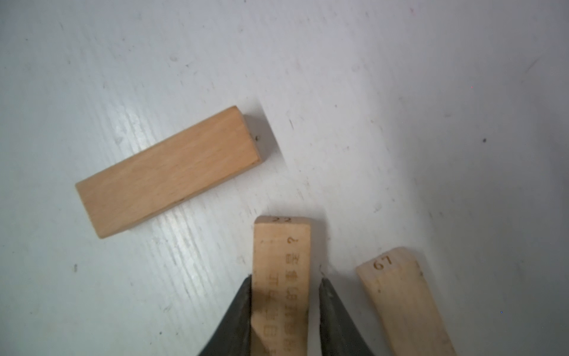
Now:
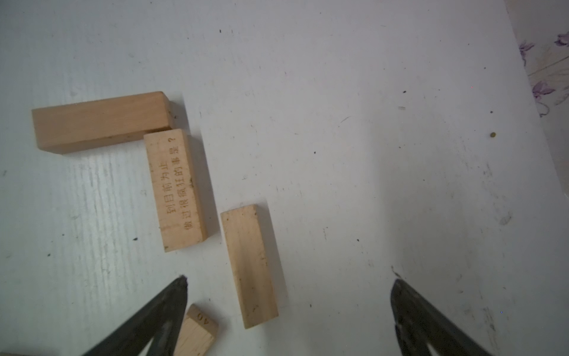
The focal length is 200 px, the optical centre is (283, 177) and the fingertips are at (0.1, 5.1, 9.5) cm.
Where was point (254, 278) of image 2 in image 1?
out of view
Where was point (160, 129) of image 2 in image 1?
[247, 169]
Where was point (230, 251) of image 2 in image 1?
[391, 339]
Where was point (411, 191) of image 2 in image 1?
out of view
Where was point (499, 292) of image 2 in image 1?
out of view
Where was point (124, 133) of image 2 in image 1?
[200, 188]
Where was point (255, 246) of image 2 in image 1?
[430, 325]
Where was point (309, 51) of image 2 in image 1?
out of view
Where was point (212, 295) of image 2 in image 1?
out of view
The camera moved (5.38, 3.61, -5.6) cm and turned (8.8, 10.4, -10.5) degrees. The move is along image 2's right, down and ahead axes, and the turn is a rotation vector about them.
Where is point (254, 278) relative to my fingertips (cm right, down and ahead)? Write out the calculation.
Same point in image 1: out of view, so can't triangulate
Depth by eye ≈ 13.9 cm
Right of the camera ≈ -2.0 cm
Down from the camera ≈ 6.6 cm
From the fingertips = (right, down, depth) − fingertips = (-2.0, 6.6, 13.9) − (0.1, 5.1, 9.5) = (-2.1, 1.5, 4.4) cm
Between the fingers? no
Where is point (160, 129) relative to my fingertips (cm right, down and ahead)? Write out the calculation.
Same point in image 1: (247, 169)
Lens distortion: small
Without the rotation = (247, 169) rotated by (-8.8, -10.4, 10.5) degrees = (207, 190)
Parallax in y = 190 − 129 = 61 px
Pixels from centre = 190 − 177 = 13 px
Depth = (focal length × move down − pixels from centre × move ahead) ÷ parallax = (200 × 3.61 − 13 × (-5.6)) ÷ 61 = (722 − (-72.8)) ÷ 61 = 794.8 ÷ 61 = 13.0 cm
Right of the camera ≈ -8.0 cm
Down from the camera ≈ -2.9 cm
From the fingertips = (right, down, depth) − fingertips = (-8.0, -2.9, 13.0) − (0.1, 5.1, 9.5) = (-8.1, -8.0, 3.5) cm
Between the fingers? no
